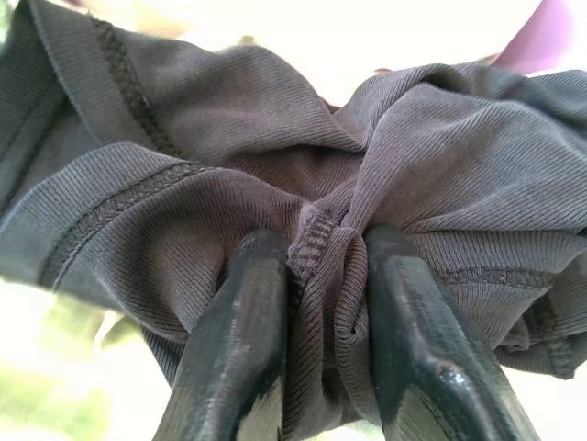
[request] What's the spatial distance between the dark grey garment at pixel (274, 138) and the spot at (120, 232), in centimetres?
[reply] They're about 5.0 cm apart.
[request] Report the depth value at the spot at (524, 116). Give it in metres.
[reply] I'd estimate 0.107 m.
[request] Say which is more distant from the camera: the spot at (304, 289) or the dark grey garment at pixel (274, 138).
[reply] That would be the dark grey garment at pixel (274, 138).
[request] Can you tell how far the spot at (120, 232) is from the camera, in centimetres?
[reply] Roughly 8.2 cm from the viewpoint.
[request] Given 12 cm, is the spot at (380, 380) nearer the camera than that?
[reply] Yes
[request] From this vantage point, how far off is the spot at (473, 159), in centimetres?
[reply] Looks like 10.2 cm.
